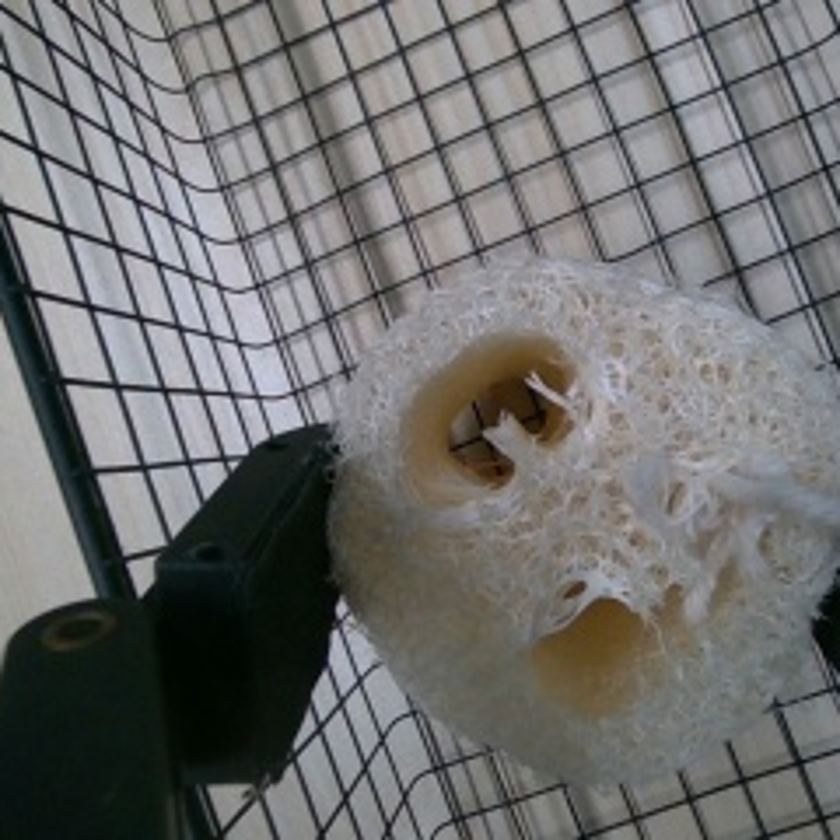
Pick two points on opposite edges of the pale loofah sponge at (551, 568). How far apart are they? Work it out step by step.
Physical size: about 5.4 cm
Edge pixels: (469, 734), (688, 296)
Size in pixels = sqrt((688 - 469)^2 + (734 - 296)^2) = 490 px
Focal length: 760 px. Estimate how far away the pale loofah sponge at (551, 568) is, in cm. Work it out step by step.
Depth = focal length * physical size / size in pixels = 760 * 5.4 / 490 = 8.4 cm
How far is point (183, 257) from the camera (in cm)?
18.3
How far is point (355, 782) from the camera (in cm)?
16.9
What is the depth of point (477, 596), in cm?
8.2
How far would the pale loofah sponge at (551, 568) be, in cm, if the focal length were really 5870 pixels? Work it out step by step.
Depth = focal length * physical size / size in pixels = 5870 * 5.4 / 490 = 64.7 cm
